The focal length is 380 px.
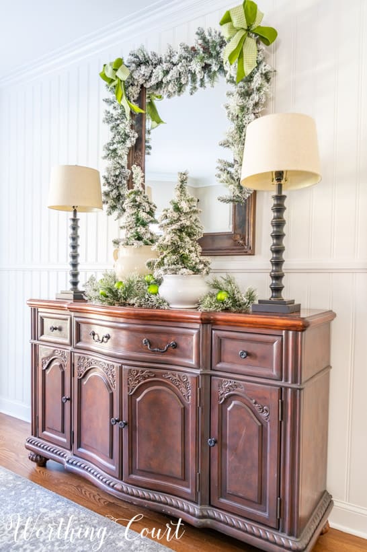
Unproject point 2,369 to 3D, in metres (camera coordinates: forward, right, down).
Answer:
(3.23, -1.52, 0.79)

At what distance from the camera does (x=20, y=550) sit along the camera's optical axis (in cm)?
155

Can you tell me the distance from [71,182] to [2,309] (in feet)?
5.19

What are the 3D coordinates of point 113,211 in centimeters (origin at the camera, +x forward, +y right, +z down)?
(245, -44, -41)

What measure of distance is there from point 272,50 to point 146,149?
0.88 meters

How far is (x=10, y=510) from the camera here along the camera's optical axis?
71.5 inches

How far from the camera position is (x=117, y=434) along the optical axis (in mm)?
1790

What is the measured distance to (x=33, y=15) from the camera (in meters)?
2.32

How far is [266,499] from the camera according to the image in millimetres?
1462

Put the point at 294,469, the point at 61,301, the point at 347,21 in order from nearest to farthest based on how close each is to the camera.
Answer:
the point at 294,469
the point at 347,21
the point at 61,301

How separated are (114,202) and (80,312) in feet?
2.66

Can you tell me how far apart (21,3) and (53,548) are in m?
2.78

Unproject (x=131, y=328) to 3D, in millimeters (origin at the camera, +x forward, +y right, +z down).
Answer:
(1733, -235, 238)

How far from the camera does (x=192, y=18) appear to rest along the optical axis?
2.19 m

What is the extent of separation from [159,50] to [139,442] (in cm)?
219

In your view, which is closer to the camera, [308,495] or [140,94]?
[308,495]

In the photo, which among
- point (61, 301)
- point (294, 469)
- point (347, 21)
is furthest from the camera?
point (61, 301)

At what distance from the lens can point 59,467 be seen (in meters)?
2.27

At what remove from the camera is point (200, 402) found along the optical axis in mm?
1590

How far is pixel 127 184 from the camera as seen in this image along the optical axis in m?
2.41

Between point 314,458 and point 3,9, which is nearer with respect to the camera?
point 314,458

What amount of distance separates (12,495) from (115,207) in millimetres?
1678

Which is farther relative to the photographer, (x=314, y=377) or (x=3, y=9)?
(x=3, y=9)
